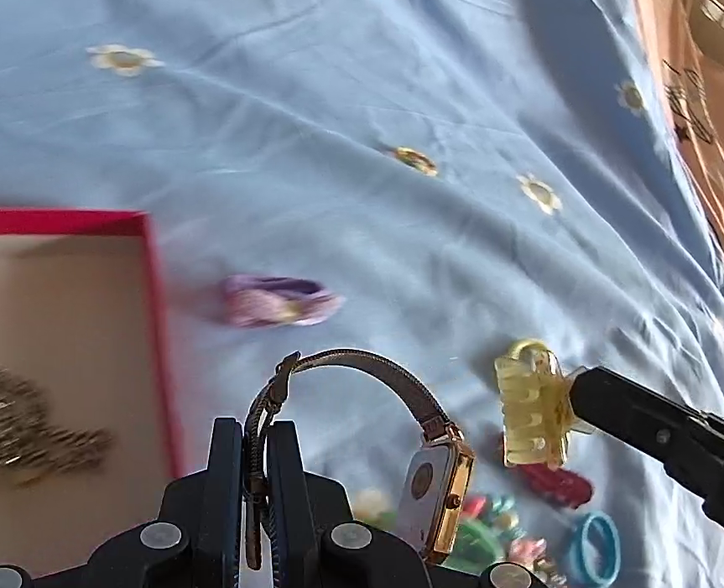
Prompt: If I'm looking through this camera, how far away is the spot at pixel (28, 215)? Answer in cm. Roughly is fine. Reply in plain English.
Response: Roughly 18 cm.

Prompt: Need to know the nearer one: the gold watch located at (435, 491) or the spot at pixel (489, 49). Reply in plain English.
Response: I'd say the gold watch located at (435, 491).

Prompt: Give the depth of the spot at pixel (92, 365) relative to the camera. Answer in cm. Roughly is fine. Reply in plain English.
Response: About 18 cm from the camera.

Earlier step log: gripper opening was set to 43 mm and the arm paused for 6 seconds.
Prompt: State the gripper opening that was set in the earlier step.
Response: The gripper opening was set to 43 mm.

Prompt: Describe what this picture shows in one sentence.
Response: A black gripper holds a wristwatch by its strap above a blue flower-patterned cloth scattered with hair clips and other small accessories, next to an open box with a red rim.

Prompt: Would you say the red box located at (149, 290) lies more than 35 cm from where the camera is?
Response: nope

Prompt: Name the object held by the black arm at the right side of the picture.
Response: A translucent yellow hair claw clip

